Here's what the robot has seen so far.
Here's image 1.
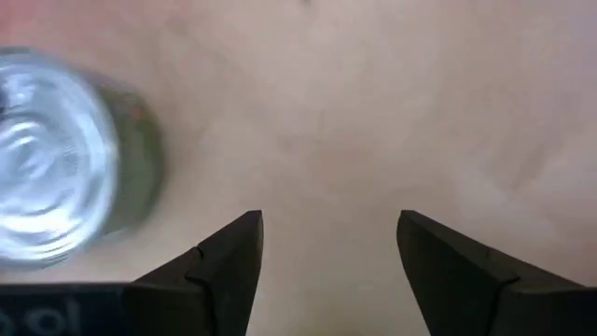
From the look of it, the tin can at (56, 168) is 12.3 centimetres from the camera.
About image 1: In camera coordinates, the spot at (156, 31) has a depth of 15.1 centimetres.
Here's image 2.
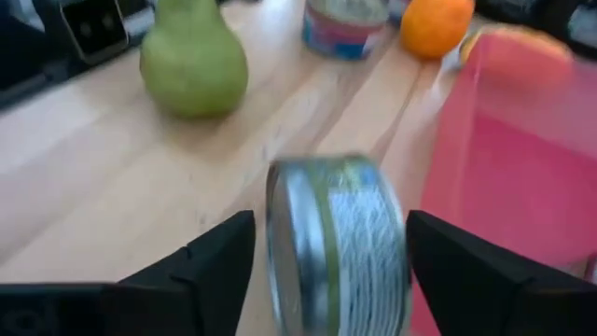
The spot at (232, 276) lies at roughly 8.0 centimetres from the camera.
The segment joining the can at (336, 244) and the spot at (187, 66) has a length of 15.0 centimetres.
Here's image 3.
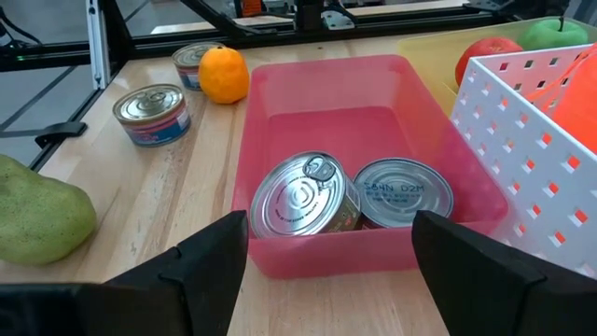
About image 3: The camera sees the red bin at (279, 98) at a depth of 39.7 centimetres.
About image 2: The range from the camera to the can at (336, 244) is 9.2 centimetres.
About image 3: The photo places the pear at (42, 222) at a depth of 24.0 centimetres.
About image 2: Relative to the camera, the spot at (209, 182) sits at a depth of 19.7 centimetres.
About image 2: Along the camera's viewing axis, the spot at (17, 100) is 20.9 centimetres out.
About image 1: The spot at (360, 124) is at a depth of 14.0 centimetres.
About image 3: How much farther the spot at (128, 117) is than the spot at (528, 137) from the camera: 17.3 centimetres.
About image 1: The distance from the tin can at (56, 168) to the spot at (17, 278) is 9.2 centimetres.
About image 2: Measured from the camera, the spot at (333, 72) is 30.2 centimetres away.
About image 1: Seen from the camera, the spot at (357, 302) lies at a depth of 14.3 centimetres.
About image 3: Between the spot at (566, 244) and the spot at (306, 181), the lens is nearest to the spot at (566, 244).
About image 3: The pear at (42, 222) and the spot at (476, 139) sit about 35.3 centimetres from each other.
